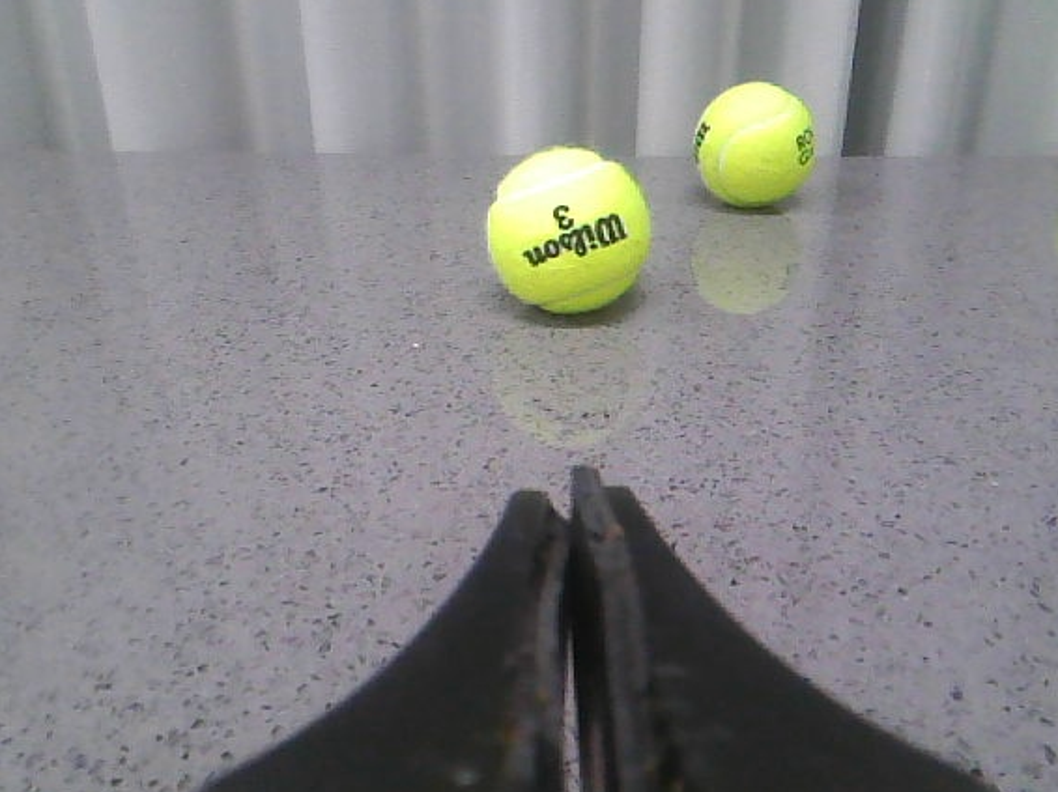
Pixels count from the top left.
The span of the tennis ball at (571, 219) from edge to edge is 6.5 cm.
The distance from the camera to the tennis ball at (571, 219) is 35.9 cm.
